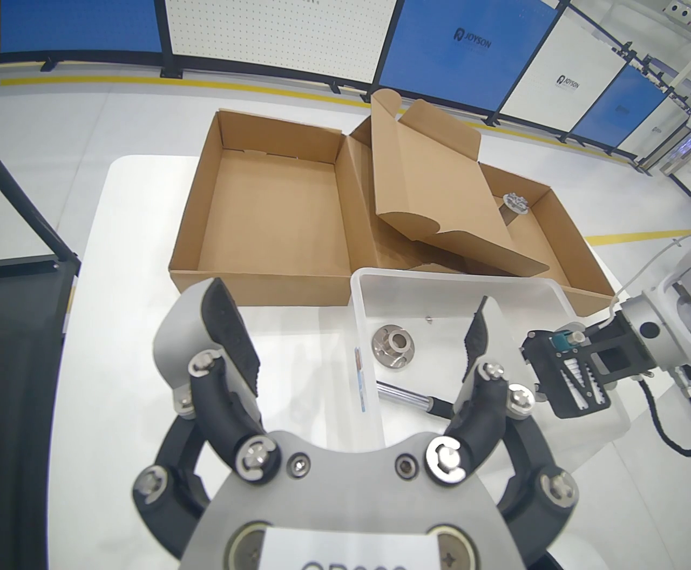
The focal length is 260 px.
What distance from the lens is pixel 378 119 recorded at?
416 mm

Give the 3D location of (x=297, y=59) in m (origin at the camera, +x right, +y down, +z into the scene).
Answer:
(-0.305, -1.534, 1.661)

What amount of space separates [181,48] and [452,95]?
205.0cm

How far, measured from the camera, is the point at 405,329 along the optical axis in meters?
0.357

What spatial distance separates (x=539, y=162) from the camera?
7.638ft

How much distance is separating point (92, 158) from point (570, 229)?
6.043 feet

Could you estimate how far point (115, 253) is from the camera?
31.7 cm

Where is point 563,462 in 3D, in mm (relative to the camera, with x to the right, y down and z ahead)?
(280, 223, 302)

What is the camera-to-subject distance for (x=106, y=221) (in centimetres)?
33.4

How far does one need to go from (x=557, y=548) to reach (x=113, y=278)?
24.31 inches

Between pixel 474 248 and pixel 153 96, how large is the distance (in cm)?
202.4

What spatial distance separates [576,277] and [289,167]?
1.960 ft

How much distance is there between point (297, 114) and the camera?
5.379 ft

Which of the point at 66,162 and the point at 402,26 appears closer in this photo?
the point at 66,162

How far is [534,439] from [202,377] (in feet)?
0.333

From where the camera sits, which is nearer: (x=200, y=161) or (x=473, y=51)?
(x=200, y=161)

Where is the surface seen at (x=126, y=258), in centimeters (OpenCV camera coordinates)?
(-27.5, -3.6, 31.6)

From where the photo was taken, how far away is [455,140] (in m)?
0.504

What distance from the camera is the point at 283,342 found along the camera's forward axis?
0.308 metres

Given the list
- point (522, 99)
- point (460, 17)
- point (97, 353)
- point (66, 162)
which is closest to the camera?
point (97, 353)

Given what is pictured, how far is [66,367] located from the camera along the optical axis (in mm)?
242

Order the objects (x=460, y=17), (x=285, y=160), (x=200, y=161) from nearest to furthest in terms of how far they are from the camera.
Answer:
1. (x=200, y=161)
2. (x=285, y=160)
3. (x=460, y=17)

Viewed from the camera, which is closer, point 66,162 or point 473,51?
point 66,162
